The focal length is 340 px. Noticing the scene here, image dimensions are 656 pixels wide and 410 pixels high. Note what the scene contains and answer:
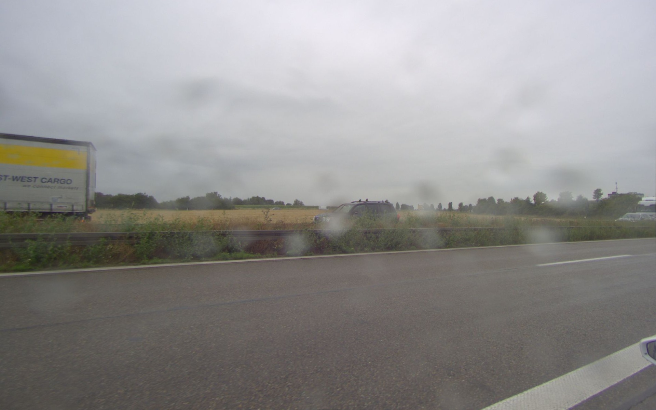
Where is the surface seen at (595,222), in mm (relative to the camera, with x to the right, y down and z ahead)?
(17238, 936, 21868)

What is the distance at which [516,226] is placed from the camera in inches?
651

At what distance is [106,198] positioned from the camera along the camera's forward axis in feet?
48.9

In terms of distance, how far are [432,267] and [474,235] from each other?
750 centimetres

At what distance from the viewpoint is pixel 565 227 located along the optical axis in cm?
1893

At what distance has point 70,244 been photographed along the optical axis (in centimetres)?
809

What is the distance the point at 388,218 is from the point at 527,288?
6.98 metres

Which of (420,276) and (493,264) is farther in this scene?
(493,264)

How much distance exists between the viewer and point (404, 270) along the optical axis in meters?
7.83

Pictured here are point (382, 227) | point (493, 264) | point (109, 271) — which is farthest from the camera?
point (382, 227)

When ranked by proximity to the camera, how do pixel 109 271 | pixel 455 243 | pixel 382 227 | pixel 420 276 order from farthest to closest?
1. pixel 455 243
2. pixel 382 227
3. pixel 109 271
4. pixel 420 276

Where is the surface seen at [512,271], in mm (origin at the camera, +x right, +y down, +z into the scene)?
(4313, 1460, 7983)

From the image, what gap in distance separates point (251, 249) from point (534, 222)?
52.2 feet

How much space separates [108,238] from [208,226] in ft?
7.97

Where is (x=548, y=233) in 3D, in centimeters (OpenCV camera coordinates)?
(1143, 132, 1761)

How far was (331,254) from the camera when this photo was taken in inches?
425

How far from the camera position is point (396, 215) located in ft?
48.1

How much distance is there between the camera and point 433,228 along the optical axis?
13.6 metres

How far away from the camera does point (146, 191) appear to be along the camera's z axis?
15.7 m

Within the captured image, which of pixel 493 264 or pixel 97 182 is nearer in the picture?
pixel 493 264

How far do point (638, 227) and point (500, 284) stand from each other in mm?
24591

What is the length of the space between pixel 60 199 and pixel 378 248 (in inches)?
524

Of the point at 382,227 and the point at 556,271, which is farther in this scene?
the point at 382,227
